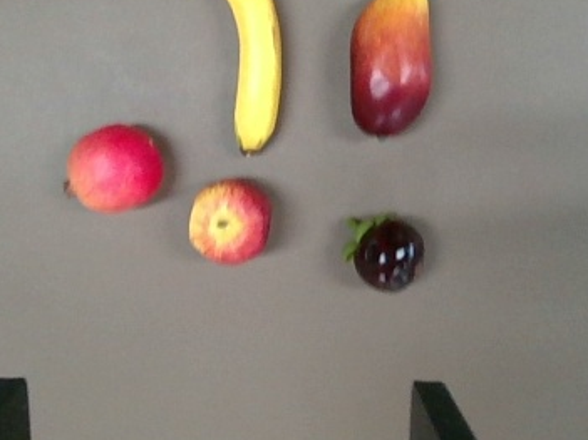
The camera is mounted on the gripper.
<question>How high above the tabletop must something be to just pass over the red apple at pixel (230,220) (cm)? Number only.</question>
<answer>6.3</answer>
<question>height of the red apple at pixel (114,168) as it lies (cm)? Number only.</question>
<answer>7.1</answer>
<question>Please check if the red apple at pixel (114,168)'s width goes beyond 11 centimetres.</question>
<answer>No.</answer>
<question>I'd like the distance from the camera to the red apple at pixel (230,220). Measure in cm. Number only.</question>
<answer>52.4</answer>
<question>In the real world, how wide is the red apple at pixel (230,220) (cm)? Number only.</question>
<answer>6.5</answer>
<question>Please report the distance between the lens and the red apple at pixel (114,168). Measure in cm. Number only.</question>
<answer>52.6</answer>
